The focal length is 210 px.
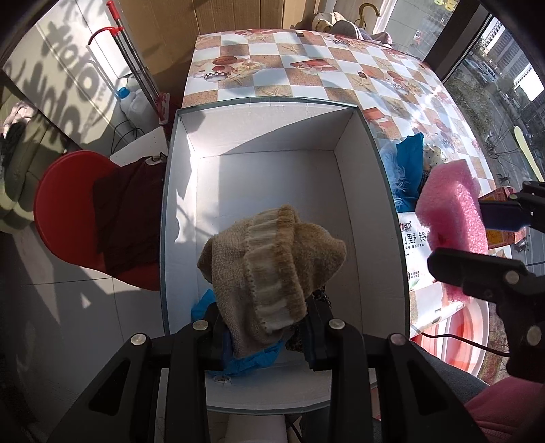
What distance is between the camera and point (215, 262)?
0.084 m

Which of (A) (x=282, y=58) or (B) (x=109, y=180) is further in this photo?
(B) (x=109, y=180)

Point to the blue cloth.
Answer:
[252, 358]

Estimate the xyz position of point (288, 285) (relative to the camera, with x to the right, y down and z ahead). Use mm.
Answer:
(8, 20, 75)

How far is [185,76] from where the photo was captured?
70.8 cm

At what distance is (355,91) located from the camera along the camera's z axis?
0.322 metres

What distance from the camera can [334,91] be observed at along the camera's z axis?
31.8 cm

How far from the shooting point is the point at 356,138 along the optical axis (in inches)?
8.29

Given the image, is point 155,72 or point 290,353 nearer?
point 290,353

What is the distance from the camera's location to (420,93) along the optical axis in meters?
0.346

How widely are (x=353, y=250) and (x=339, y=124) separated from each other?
0.162 meters

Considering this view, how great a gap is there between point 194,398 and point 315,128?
275mm

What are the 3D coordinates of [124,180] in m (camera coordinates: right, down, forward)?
(-0.415, -0.150, 0.491)

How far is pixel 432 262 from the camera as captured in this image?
7.7cm

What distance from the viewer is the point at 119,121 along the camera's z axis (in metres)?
0.723

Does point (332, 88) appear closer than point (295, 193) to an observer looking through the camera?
No

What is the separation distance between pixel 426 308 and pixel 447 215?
0.880 ft

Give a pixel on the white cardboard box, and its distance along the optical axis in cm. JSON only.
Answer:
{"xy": [351, 191], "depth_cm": 24.9}

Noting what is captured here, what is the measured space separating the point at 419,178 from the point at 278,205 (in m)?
0.211

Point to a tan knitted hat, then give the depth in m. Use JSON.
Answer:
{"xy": [273, 266], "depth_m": 0.077}
